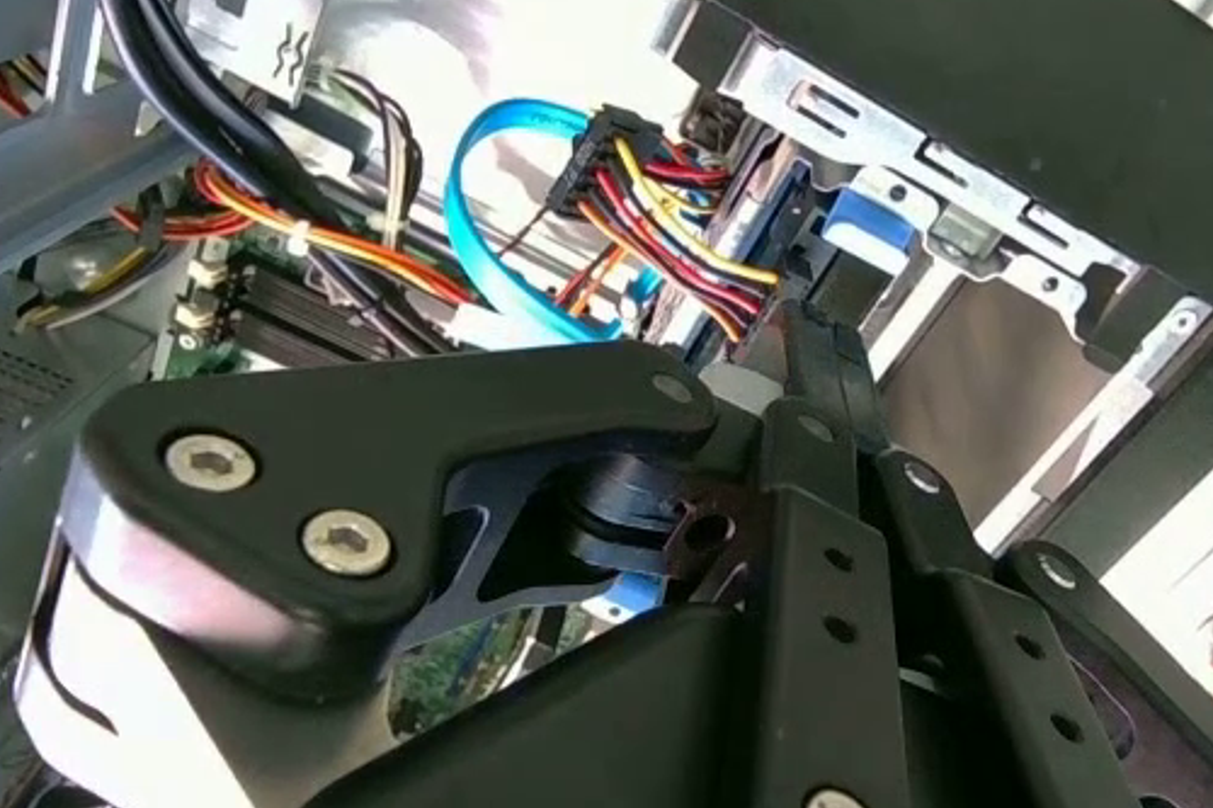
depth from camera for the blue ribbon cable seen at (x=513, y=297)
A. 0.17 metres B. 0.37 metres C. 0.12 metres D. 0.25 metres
A
